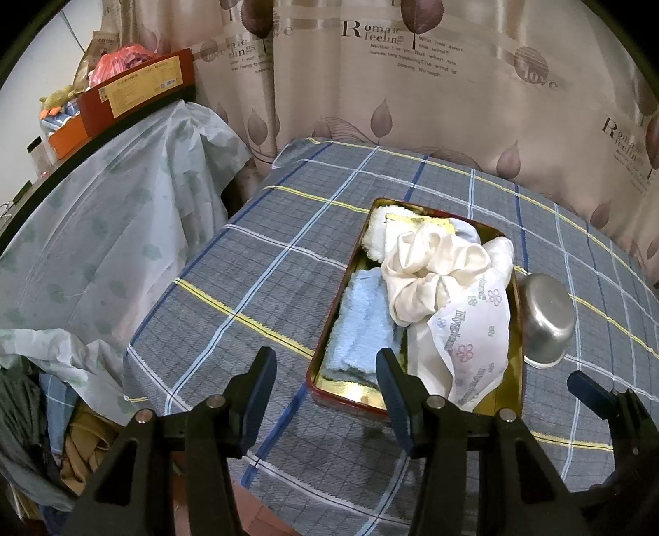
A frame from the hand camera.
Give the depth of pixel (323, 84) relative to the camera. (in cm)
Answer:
about 40.8 cm
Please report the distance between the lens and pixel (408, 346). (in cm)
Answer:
about 20.3 cm
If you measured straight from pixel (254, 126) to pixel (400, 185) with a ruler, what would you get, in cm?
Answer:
about 34.2 cm
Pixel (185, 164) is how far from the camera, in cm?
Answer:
about 57.1 cm
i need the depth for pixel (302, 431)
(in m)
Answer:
about 0.180 m
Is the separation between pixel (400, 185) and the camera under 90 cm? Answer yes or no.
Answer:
yes
